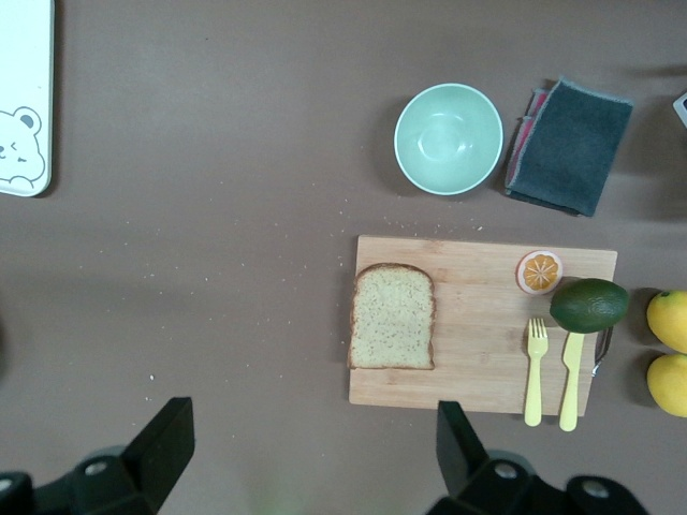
Prompt: to line up with the green avocado, should the gripper go left or right?
Response: right

Prompt: Determine whether the cutting board seen at (485,311) must move left or right to become horizontally centred in the image.
Response: left

Prompt: On which side of the gripper's jaws does the orange slice appear in the photo, left or right?
Response: right

